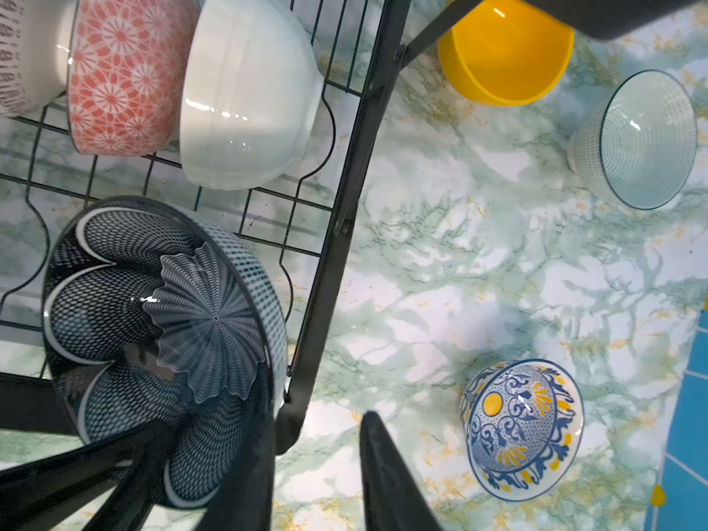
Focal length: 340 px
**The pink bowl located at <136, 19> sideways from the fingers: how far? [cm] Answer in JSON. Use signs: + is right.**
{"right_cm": -8.0}

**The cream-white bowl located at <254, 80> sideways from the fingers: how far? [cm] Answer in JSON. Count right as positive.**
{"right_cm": -2.8}

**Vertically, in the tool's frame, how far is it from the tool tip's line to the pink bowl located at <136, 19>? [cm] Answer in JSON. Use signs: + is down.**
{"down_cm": -10.2}

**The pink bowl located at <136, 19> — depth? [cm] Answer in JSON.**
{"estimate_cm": 15.2}

